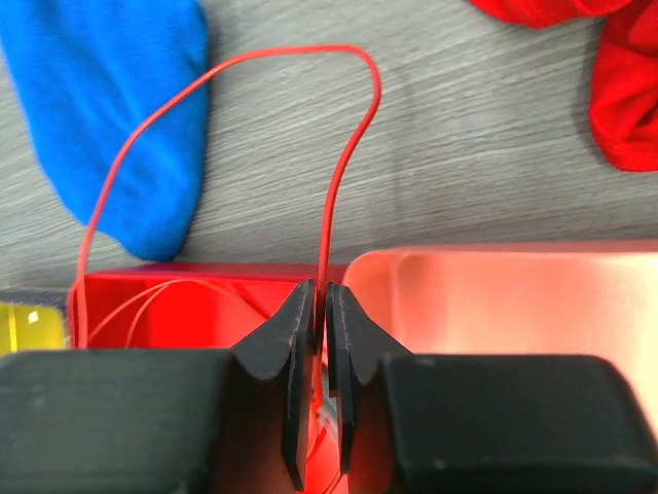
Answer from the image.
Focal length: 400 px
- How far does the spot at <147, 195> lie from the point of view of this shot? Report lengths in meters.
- 0.261 meters
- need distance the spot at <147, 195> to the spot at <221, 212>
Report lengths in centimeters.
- 5.0 centimeters
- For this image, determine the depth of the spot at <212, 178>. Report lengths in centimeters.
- 26.2 centimeters
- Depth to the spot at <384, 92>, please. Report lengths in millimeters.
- 211 millimeters
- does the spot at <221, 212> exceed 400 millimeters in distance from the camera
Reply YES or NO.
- NO
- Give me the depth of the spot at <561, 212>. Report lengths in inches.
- 7.1 inches
